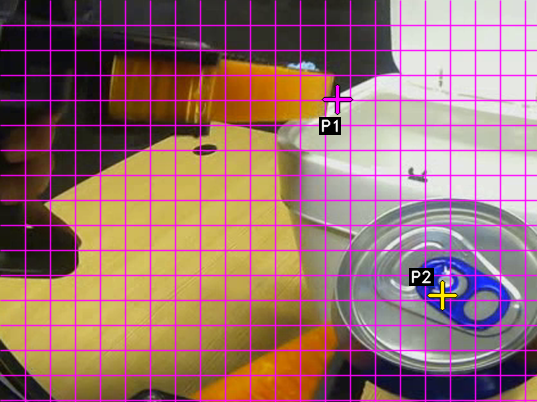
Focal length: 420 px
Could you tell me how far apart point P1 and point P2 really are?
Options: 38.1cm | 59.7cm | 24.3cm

24.3cm

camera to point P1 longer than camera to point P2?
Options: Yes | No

Yes

